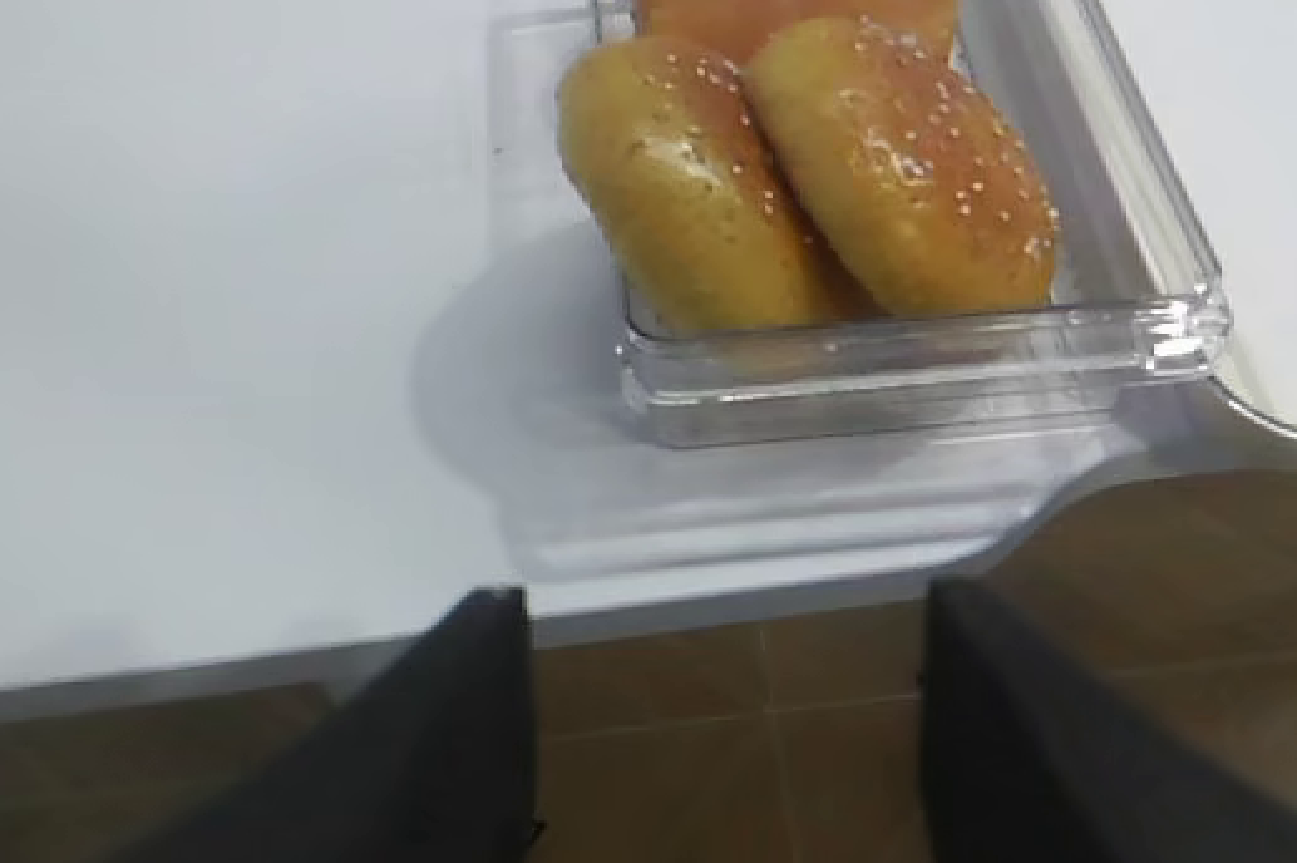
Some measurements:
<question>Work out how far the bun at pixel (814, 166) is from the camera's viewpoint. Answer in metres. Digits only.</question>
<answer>0.256</answer>
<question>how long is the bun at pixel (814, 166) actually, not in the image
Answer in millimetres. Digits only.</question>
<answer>76</answer>
